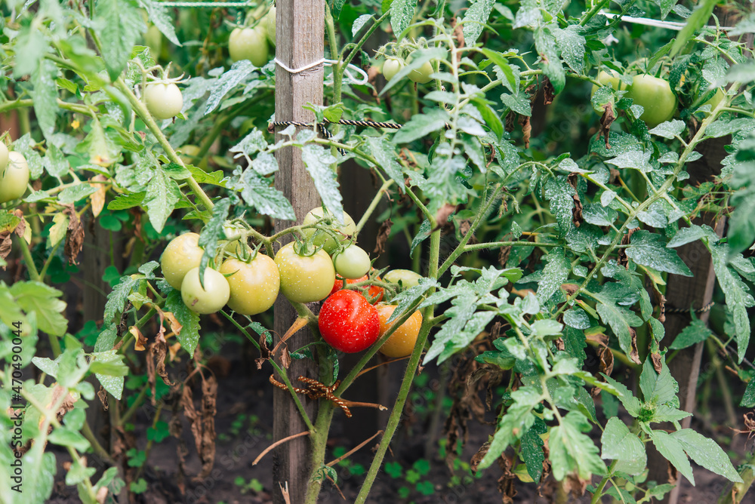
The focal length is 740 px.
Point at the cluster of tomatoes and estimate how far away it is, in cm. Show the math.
Location: (298, 284)
Endpoints: (162, 254), (420, 315)
Span in the image = sqrt((420 - 162)^2 + (315 - 254)^2) = 265 px
Physical span ≈ 24.9 cm
Distance from the camera = focal length * physical span / span in the image = 740 * 24.9 / 265 = 69.5 cm
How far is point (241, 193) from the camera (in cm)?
61.6
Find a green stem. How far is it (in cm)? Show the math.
Location: (161, 139)
Endpoints: (118, 78), (211, 208)
Span in the image = sqrt((211 - 118)^2 + (208 - 78)^2) = 160 px
Physical span ≈ 14.2 cm
Distance from the camera = focal length * physical span / span in the image = 740 * 14.2 / 160 = 65.7 cm
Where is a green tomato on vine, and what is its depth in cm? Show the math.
Location: (205, 293)
Endpoints: (181, 289), (230, 293)
Span in the image = sqrt((230 - 181)^2 + (293 - 289)^2) = 49 px
Physical span ≈ 4.2 cm
Distance from the camera = focal length * physical span / span in the image = 740 * 4.2 / 49 = 63.4 cm
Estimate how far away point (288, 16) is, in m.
0.730
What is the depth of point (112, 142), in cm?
62.7
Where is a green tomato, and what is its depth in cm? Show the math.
Location: (305, 275)
Endpoints: (275, 255), (330, 290)
Span in the image = sqrt((330 - 275)^2 + (290 - 255)^2) = 65 px
Physical span ≈ 6.1 cm
Distance from the camera = focal length * physical span / span in the image = 740 * 6.1 / 65 = 69.4 cm
